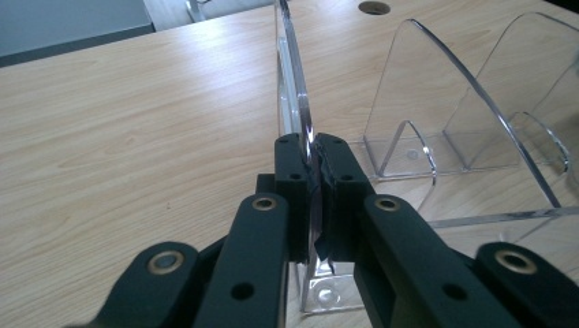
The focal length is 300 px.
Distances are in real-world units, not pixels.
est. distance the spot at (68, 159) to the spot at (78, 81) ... 12.5 centimeters
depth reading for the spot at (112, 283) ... 19.9 centimeters
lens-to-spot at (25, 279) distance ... 20.1 centimeters
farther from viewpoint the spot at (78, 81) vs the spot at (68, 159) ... the spot at (78, 81)
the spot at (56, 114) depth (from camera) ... 30.6 centimeters
